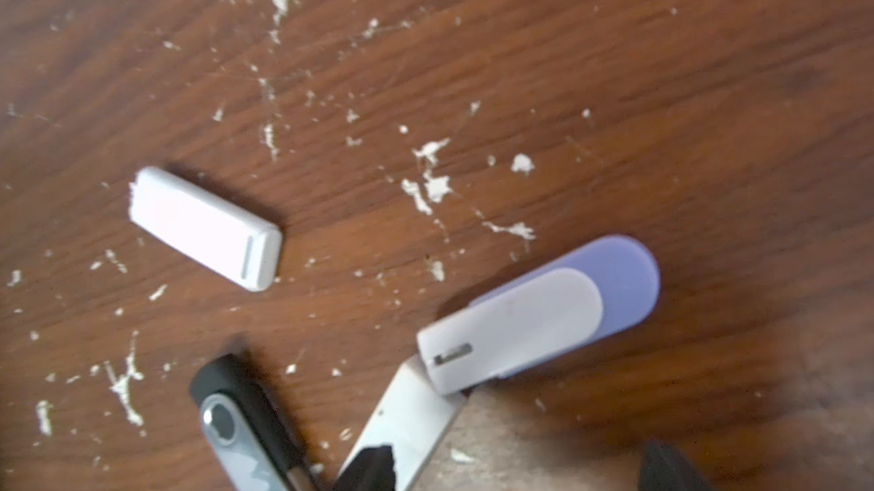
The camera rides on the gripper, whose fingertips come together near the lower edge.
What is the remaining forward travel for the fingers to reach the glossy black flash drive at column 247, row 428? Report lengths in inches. 1.3 inches
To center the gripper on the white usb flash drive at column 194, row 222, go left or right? left
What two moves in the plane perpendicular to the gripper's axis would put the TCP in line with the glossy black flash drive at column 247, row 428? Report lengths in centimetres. left by 7.9 centimetres / down by 2.6 centimetres
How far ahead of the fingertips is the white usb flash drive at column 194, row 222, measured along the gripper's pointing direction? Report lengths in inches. 2.8 inches
